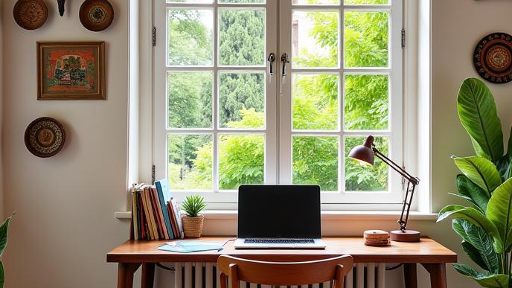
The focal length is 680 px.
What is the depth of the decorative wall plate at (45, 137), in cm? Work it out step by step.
Endpoints: (23, 137), (66, 137)
True size: about 21.3 cm
Size in pixels = 66 - 23 = 43 px
Depth = focal length * true size / size in pixels = 680 * 21.3 / 43 = 336.8 cm
